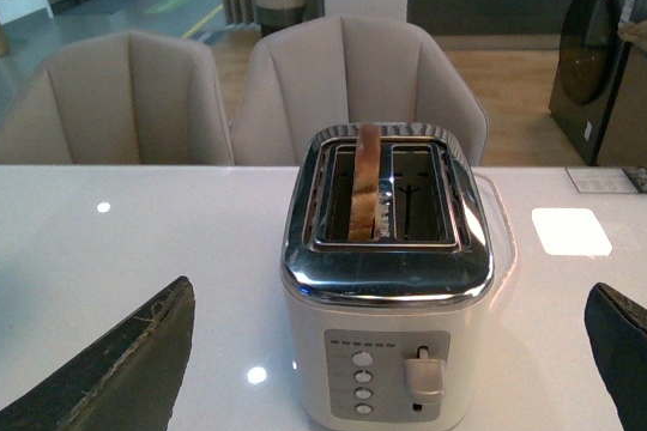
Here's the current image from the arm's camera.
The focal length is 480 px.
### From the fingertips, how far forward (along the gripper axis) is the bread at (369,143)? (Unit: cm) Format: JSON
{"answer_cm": 28.9}

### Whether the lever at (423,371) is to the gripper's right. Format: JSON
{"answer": true}

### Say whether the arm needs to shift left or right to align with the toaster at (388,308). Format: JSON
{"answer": "right"}

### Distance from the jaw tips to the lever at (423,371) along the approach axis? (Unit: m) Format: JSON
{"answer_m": 0.146}

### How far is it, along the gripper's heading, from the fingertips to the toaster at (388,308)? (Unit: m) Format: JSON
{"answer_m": 0.150}

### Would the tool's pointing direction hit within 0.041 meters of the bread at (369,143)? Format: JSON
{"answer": false}

